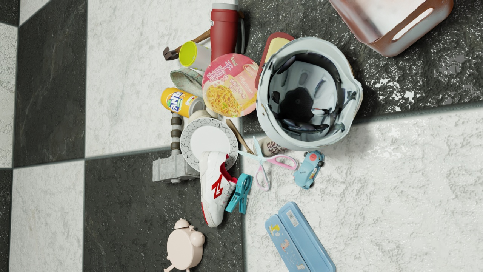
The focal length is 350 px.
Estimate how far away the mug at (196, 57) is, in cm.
113.6
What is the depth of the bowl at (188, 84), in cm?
113.8
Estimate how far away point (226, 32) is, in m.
1.02
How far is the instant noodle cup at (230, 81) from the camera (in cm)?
100.5
